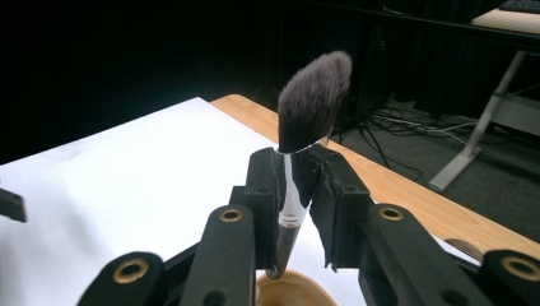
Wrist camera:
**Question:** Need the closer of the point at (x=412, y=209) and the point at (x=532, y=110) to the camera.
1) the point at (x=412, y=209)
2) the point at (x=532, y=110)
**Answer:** 1)

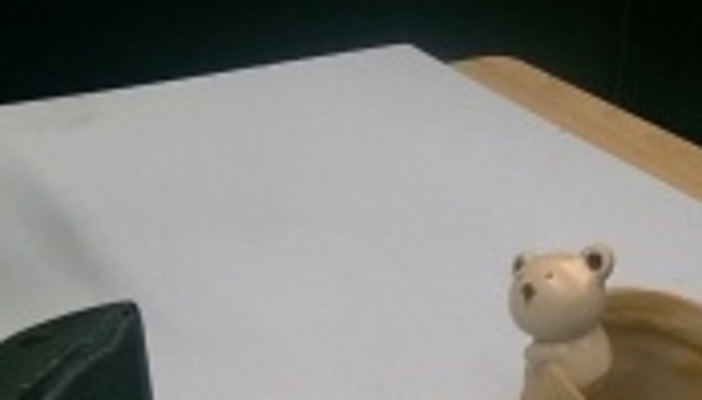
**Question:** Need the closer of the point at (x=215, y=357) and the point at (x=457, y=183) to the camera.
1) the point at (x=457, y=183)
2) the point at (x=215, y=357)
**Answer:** 2)

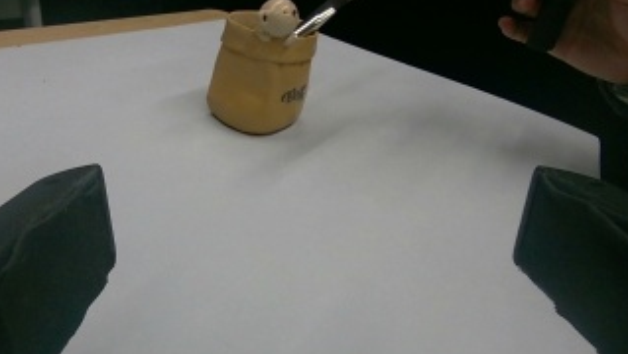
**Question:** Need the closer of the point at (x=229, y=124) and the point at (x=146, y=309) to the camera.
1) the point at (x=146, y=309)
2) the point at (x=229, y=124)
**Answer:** 1)

